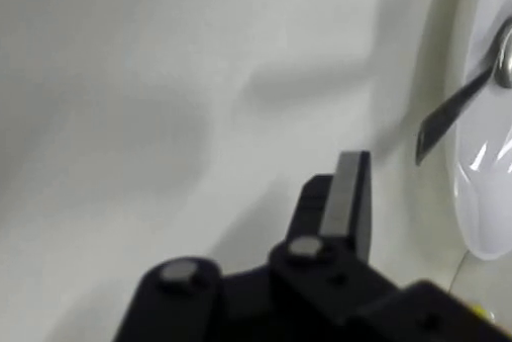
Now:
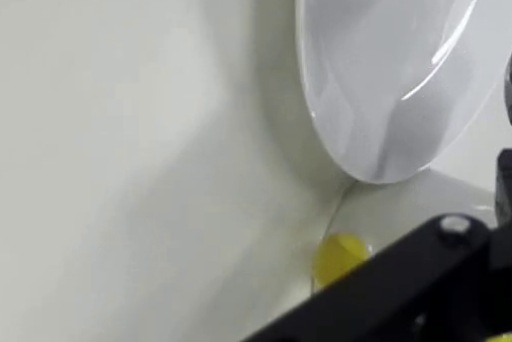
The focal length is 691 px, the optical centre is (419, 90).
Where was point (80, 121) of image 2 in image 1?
hidden
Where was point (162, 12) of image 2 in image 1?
hidden
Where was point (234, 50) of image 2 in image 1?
[393, 177]
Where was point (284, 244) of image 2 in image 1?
hidden
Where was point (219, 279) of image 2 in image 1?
out of view
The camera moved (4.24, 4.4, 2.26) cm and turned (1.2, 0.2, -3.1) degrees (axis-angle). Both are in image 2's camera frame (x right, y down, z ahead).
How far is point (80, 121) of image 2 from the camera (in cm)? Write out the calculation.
In image 1: hidden, so can't triangulate
Estimated depth ~ 16.2 cm
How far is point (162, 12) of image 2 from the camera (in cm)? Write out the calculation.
In image 1: hidden, so can't triangulate
Estimated depth ~ 17.3 cm
